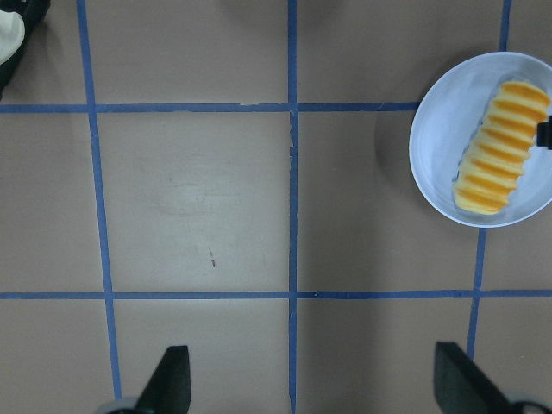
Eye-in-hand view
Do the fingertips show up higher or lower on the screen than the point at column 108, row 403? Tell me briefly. In the image, the fingertips appear higher than the point at column 108, row 403.
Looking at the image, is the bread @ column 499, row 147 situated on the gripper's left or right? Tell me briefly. Confirmed: right.
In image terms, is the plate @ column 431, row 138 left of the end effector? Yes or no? No.
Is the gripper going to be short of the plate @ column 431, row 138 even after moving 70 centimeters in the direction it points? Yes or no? No.
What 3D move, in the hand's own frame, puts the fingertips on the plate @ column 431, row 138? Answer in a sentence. The gripper should go 17.1 centimeters to the right, 10.7 centimeters up and 33.0 centimeters forward.
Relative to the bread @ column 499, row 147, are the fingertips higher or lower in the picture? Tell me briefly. The fingertips are lower in the picture.
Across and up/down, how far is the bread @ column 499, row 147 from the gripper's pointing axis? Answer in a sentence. Move the gripper 23.3 centimeters to the right and 9.4 centimeters up.
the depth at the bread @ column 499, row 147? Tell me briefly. About 44.2 centimeters from the camera.
